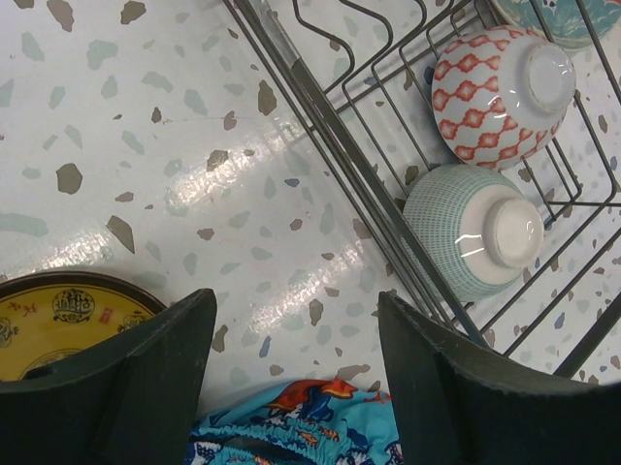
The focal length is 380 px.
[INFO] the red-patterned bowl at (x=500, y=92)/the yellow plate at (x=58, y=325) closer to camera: The yellow plate
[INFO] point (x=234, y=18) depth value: 264 mm
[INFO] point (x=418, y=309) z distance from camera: 328 mm
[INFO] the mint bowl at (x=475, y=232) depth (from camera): 256 mm
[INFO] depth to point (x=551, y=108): 267 mm
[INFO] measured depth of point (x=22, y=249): 225 mm
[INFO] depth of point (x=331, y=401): 282 mm
